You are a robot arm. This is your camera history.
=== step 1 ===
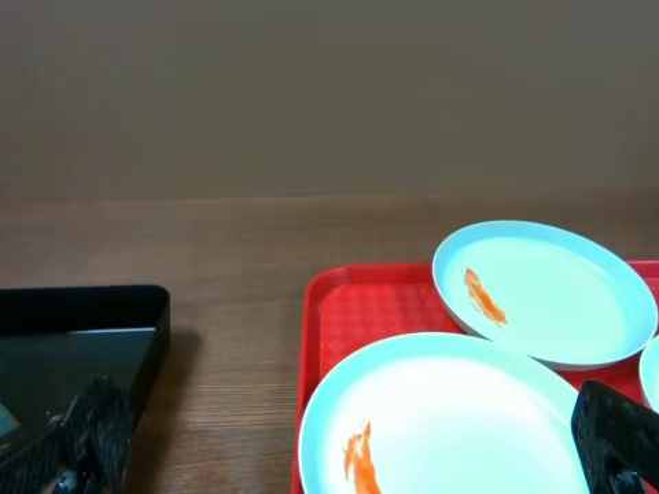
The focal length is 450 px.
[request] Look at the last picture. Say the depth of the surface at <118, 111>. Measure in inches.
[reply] 22.4 inches
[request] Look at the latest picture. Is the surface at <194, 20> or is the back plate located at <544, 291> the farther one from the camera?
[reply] the surface at <194, 20>
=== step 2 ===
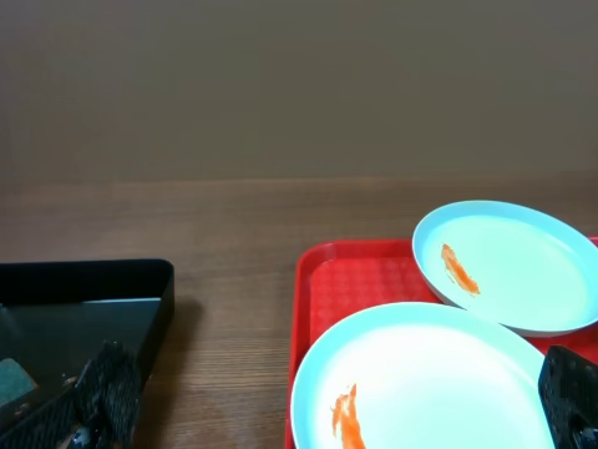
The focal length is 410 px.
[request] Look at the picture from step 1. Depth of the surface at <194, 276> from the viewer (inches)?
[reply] 17.8 inches
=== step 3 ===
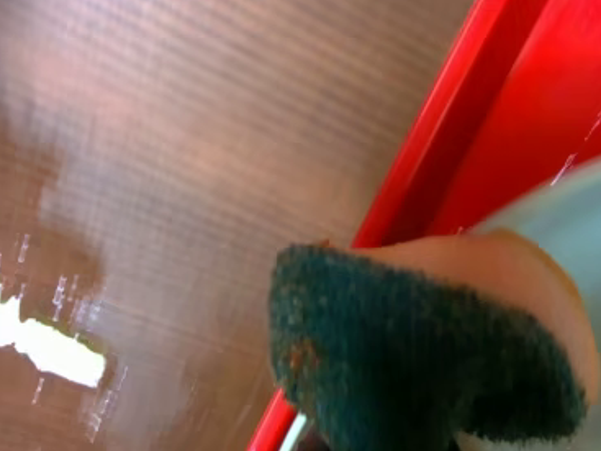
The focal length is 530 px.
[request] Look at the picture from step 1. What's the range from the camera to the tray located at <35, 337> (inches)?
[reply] 14.7 inches
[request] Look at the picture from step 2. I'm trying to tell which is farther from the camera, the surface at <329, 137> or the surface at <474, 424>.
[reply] the surface at <329, 137>
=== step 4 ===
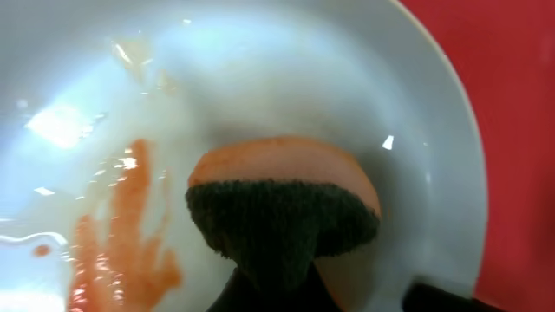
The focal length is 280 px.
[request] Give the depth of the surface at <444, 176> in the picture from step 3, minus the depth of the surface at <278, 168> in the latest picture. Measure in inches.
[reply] 1.0 inches
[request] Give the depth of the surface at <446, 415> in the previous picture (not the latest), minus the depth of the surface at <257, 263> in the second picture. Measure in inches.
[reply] -14.3 inches
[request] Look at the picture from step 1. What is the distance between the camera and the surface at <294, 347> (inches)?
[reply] 14.1 inches
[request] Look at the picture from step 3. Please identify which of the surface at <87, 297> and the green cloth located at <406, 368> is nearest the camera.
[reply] the green cloth located at <406, 368>
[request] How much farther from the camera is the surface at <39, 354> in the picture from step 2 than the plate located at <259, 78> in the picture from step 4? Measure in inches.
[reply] 9.9 inches
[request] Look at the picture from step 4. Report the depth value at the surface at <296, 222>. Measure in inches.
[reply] 2.7 inches
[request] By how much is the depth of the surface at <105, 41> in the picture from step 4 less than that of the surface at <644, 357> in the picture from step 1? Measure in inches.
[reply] 9.4 inches
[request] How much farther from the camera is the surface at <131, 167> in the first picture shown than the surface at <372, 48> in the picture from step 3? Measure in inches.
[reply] 20.0 inches
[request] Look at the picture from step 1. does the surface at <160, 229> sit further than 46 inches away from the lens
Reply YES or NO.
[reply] NO
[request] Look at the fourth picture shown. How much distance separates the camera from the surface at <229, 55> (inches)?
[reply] 3.1 inches
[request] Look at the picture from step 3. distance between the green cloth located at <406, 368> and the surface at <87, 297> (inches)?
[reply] 2.9 inches
